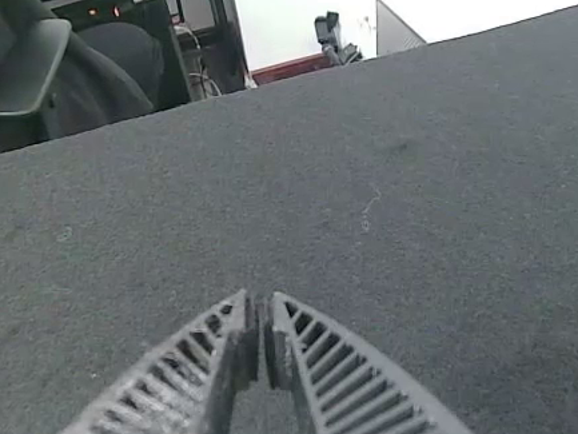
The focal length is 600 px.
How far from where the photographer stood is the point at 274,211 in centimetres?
33.2

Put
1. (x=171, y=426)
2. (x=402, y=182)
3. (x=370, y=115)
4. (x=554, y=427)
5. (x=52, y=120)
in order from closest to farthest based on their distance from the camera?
(x=171, y=426) < (x=554, y=427) < (x=402, y=182) < (x=370, y=115) < (x=52, y=120)

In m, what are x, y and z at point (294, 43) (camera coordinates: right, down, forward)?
(0.017, -0.541, 1.902)

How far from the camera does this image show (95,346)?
0.281m

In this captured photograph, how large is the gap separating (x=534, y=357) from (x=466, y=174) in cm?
12.2

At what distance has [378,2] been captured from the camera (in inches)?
57.53

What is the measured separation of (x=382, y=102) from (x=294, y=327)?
0.291 metres

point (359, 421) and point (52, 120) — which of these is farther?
point (52, 120)

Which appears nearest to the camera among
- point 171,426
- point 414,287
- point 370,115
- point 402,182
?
point 171,426

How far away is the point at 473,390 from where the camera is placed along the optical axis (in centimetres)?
23.4

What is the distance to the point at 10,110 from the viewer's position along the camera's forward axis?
2.544 feet

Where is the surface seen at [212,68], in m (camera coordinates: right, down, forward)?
(-0.245, -0.478, 1.977)

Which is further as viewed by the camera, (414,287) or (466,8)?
(466,8)

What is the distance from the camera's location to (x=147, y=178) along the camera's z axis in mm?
375

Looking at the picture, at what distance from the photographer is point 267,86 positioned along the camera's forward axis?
0.438m

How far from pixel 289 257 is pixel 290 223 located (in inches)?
1.00

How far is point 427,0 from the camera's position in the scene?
1336mm

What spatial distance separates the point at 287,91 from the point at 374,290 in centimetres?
19.6

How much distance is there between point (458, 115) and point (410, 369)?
0.189 meters

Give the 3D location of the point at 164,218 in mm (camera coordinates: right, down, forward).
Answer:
(-70, 1, 343)

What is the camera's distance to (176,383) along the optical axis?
0.111 m

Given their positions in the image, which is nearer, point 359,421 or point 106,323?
point 359,421

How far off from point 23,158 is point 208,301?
203mm
